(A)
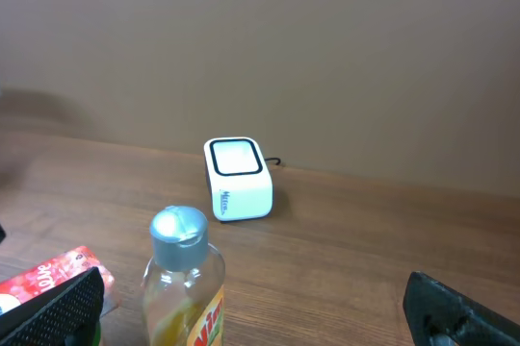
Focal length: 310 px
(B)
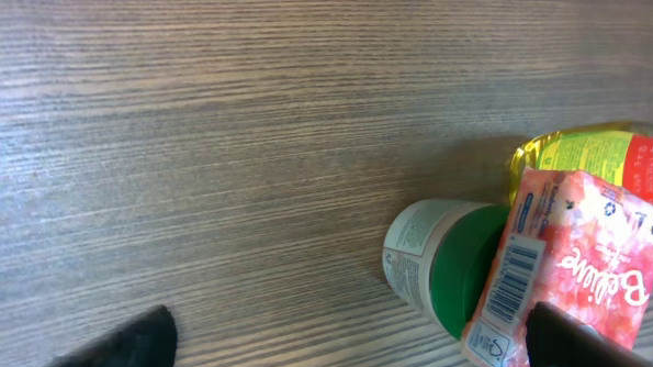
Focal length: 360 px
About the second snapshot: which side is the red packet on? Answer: right
